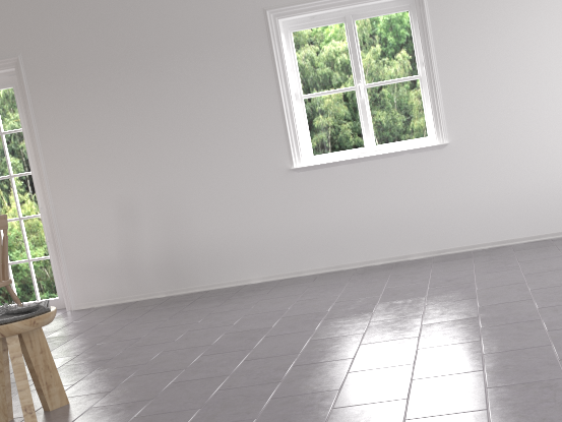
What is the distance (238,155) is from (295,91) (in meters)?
0.68

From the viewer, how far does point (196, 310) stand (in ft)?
21.2

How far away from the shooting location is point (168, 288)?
293 inches

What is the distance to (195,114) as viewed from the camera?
7.24 meters

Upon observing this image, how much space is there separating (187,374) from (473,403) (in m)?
1.76

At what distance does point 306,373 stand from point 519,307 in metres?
1.28

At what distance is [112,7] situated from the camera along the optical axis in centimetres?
728

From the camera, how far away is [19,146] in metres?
7.78

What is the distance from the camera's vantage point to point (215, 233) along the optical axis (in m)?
7.31

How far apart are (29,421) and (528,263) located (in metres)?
3.34

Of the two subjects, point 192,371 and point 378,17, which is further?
point 378,17

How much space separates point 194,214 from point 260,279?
74cm

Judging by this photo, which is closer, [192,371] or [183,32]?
[192,371]

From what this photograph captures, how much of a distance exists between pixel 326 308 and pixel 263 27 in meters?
2.51

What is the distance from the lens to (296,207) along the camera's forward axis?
7.16 m

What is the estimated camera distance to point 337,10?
7.08 meters

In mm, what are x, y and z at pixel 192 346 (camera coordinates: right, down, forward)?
(-505, 778, 5227)

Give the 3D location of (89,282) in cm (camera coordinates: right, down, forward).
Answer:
(-155, 59, 756)

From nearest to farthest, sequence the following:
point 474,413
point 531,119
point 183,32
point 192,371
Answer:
1. point 474,413
2. point 192,371
3. point 531,119
4. point 183,32

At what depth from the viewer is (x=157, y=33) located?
23.7 ft

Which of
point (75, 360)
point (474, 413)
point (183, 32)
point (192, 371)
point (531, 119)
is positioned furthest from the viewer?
point (183, 32)

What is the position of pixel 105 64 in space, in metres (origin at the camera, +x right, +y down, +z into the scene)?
(-1.37, -1.15, 7.34)

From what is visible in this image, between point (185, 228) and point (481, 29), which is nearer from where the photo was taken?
point (481, 29)
